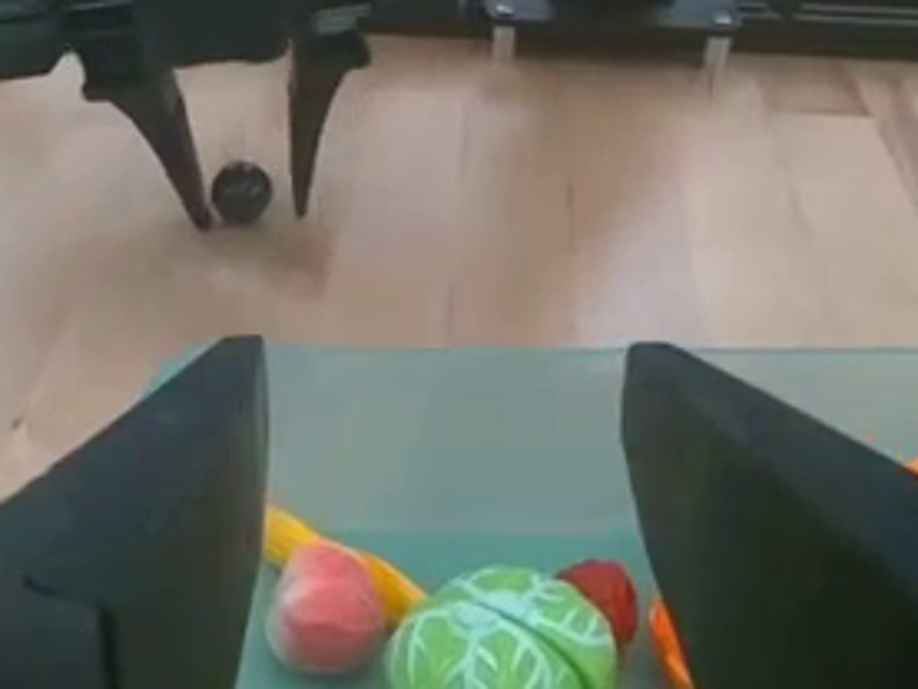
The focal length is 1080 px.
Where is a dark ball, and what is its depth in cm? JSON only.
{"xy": [246, 180], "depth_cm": 44.0}
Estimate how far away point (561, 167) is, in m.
0.475
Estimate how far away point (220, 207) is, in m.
0.445
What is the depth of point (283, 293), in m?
0.413
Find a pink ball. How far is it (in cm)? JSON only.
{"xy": [326, 624], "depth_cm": 27.3}
